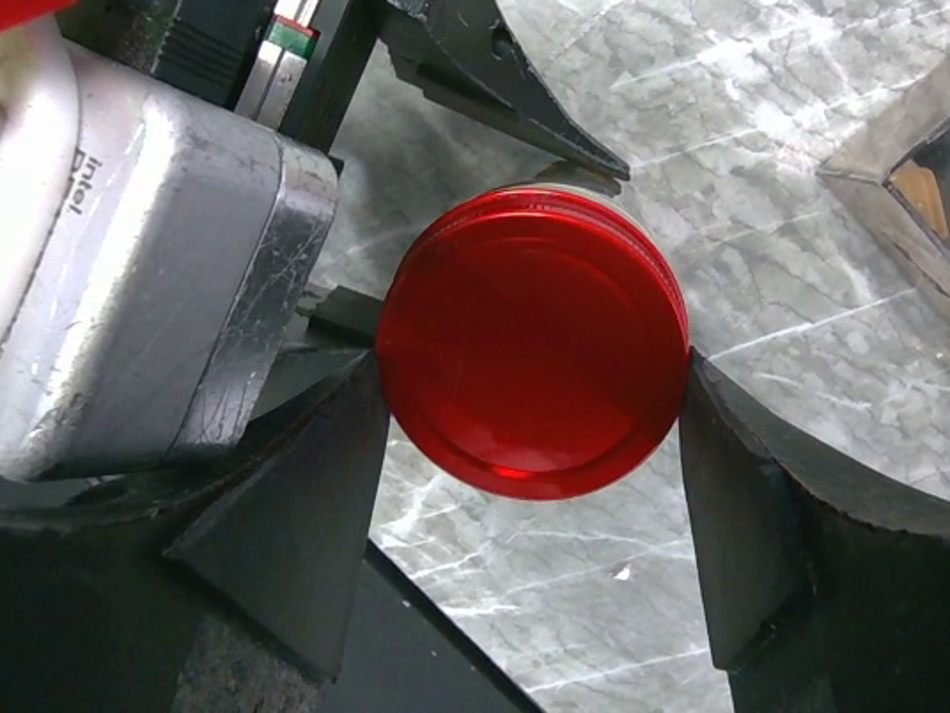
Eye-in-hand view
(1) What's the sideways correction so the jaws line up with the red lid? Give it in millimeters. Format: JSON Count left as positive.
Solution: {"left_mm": -1}
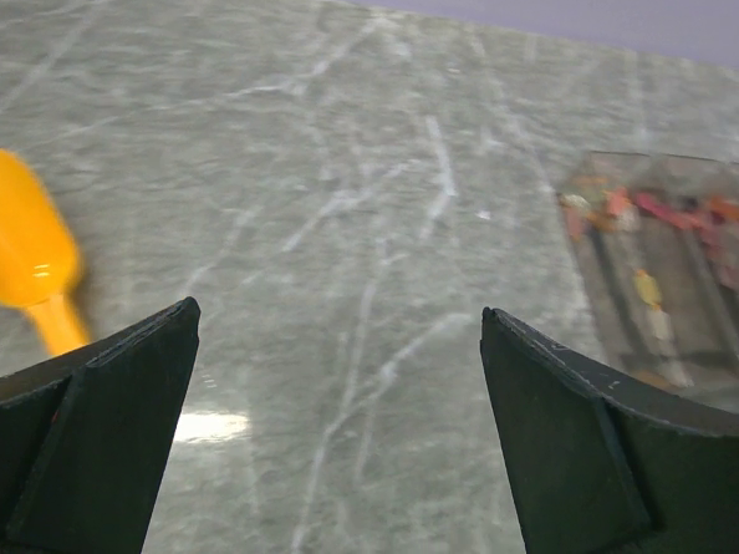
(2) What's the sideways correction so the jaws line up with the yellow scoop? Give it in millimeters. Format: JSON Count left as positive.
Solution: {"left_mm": 222}
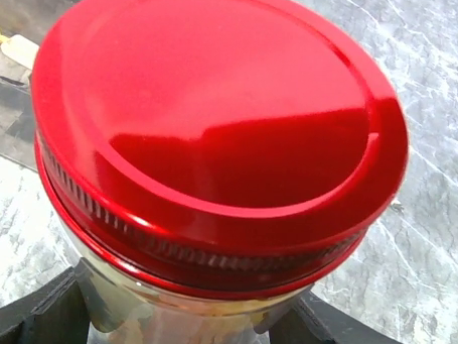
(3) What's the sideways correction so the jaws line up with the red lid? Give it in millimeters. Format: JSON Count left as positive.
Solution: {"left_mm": -10}
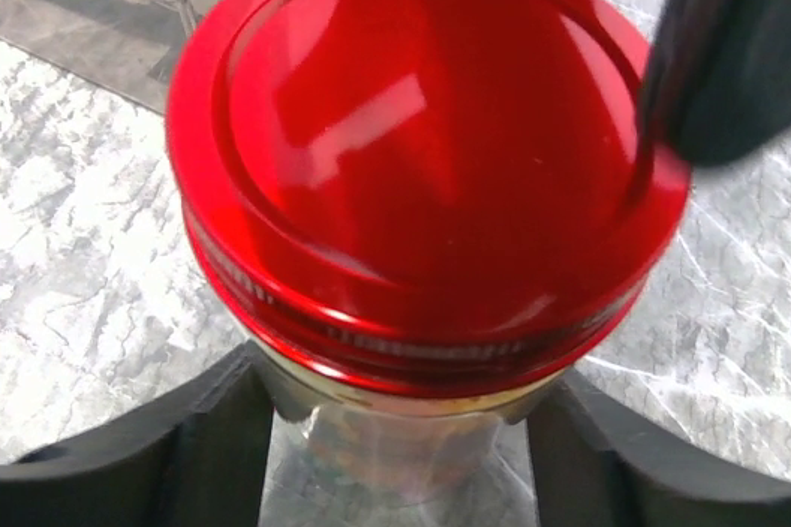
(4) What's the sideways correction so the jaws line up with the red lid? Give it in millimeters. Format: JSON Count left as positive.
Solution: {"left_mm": -5}
